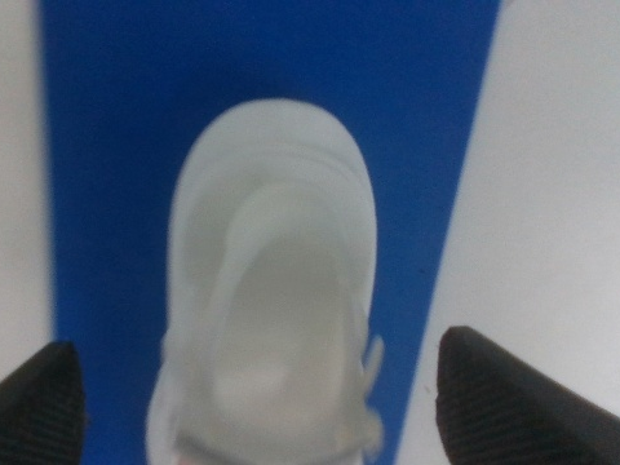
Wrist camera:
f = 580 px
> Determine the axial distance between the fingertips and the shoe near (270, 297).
0.030 meters
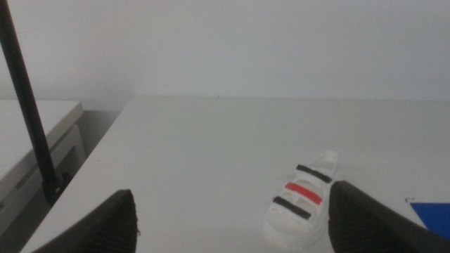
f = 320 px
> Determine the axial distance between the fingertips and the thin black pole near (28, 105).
0.319 meters
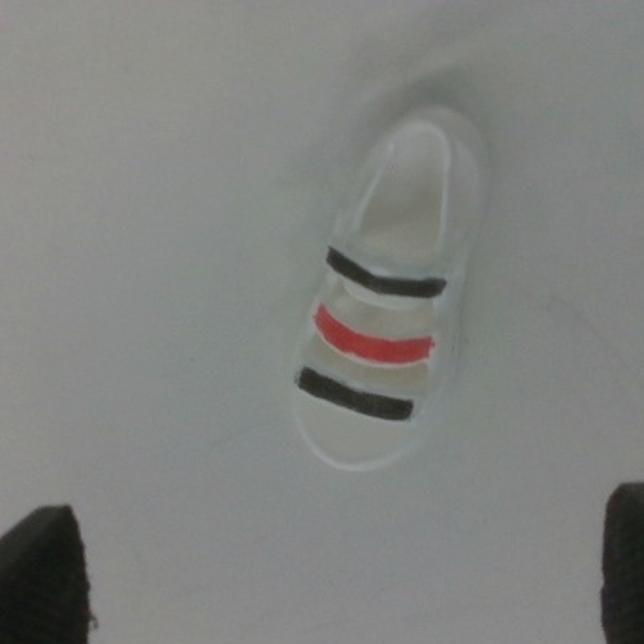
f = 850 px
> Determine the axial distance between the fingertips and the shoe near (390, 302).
0.149 meters
